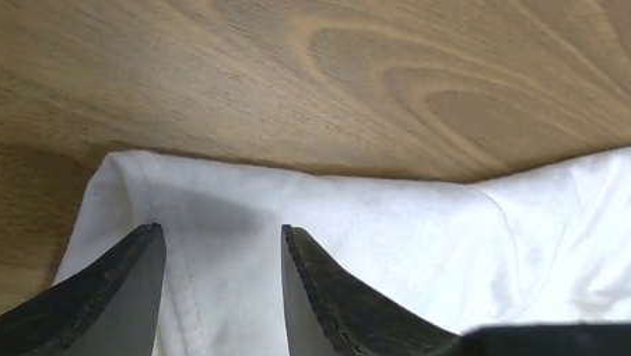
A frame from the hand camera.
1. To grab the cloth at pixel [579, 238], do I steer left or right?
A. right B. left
A
